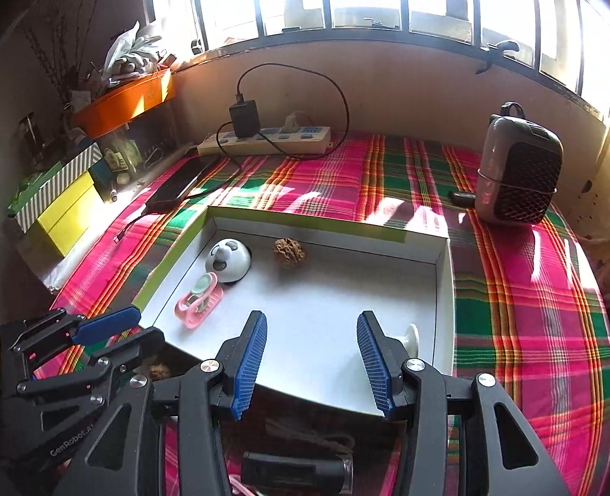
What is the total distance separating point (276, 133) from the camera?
417 mm

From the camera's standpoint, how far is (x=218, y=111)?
49.5cm

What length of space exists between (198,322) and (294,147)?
1.027 feet

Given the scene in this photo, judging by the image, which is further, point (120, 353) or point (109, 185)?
point (109, 185)

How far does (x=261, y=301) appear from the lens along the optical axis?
0.204 meters

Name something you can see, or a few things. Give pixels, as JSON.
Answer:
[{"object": "black cylinder", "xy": [297, 471]}]

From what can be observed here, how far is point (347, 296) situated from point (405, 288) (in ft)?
0.165

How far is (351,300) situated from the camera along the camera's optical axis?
19.6 centimetres

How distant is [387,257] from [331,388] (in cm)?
12.7

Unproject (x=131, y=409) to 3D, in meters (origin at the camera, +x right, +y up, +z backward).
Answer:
(-0.054, -0.049, -0.050)

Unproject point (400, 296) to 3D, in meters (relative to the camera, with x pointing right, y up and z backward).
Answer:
(0.079, -0.039, -0.192)

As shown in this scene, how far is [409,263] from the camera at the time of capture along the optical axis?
213 millimetres

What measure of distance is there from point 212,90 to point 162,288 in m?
0.480

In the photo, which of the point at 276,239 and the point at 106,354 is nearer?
the point at 106,354

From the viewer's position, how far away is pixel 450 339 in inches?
5.16

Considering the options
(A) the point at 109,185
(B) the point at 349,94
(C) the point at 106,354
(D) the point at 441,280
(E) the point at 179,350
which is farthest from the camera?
(A) the point at 109,185

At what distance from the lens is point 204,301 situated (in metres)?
0.194

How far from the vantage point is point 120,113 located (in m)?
0.332
